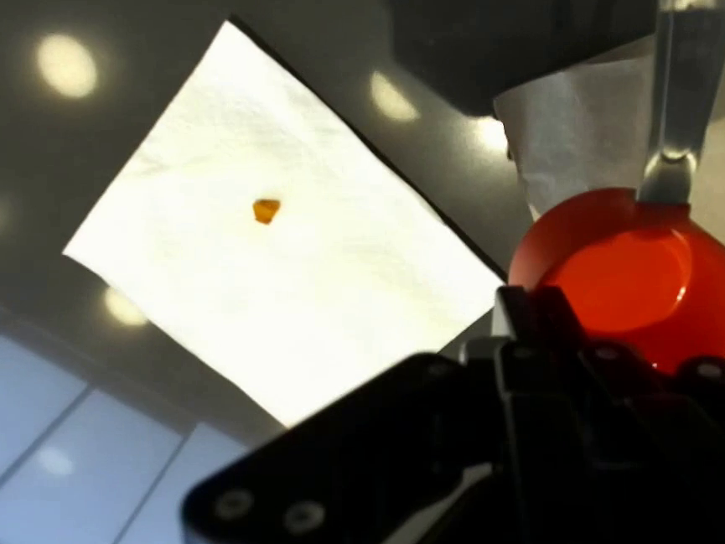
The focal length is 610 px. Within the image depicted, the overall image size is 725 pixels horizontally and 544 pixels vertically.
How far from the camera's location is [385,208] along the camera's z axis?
0.868ft

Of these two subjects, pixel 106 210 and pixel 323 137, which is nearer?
pixel 323 137

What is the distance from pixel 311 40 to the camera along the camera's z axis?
24.1 cm

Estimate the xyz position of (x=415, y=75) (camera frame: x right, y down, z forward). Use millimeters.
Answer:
(21, -77, 237)

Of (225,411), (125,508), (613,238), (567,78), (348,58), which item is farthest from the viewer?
(125,508)

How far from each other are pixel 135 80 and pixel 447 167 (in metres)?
0.136

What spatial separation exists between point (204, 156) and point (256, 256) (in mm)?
51

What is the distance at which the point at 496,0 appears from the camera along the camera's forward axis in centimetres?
21.7

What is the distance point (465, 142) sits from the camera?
0.245 metres

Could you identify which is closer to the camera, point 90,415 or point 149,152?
point 149,152

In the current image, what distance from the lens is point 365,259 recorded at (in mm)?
279

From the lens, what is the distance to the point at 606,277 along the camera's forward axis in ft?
0.572

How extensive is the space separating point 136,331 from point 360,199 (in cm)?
15.0

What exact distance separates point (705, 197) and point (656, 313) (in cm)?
8.0

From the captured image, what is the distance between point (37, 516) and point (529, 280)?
41.1 cm

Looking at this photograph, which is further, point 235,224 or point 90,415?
point 90,415

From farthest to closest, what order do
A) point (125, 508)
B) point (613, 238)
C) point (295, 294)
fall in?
point (125, 508), point (295, 294), point (613, 238)

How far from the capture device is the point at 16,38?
0.271m

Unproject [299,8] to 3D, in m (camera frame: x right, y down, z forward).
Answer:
(-0.024, -0.100, 0.236)

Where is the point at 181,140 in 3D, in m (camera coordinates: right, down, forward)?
(-0.077, -0.057, 0.273)

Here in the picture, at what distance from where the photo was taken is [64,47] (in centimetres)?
26.8

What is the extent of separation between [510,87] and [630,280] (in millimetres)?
95

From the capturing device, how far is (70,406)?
1.236ft
